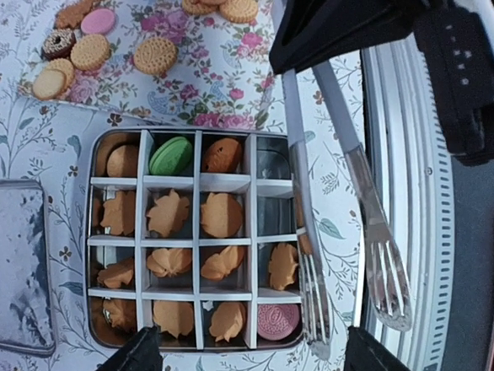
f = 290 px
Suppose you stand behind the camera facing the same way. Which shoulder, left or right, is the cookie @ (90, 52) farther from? right
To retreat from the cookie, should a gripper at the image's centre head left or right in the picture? right
